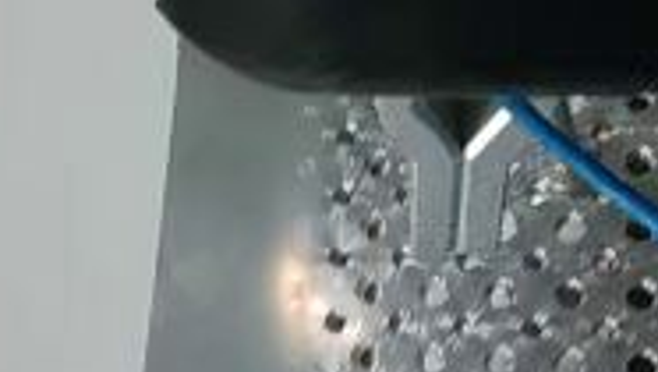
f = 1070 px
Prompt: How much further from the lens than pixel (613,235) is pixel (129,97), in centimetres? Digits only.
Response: 6.9

